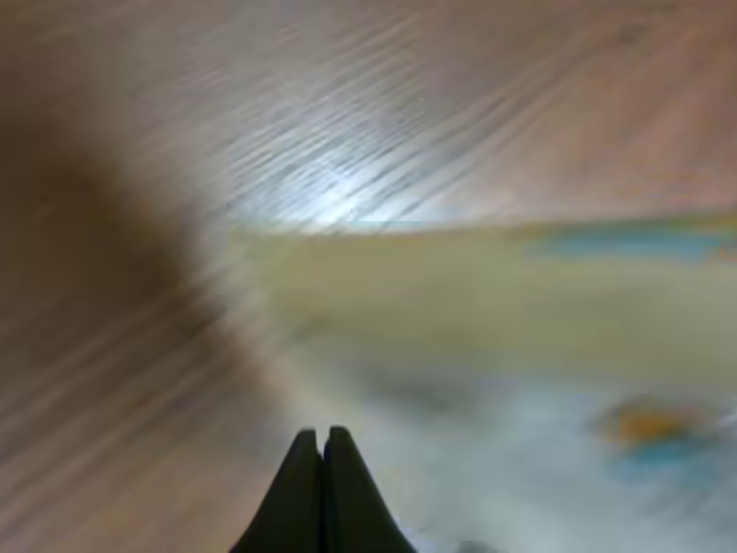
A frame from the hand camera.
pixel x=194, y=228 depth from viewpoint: 5.4 inches.
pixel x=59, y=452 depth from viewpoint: 5.1 inches.
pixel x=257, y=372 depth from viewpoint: 6.7 inches.
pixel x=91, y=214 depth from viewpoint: 4.6 inches.
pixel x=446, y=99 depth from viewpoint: 7.6 inches.
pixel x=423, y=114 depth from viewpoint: 7.4 inches.
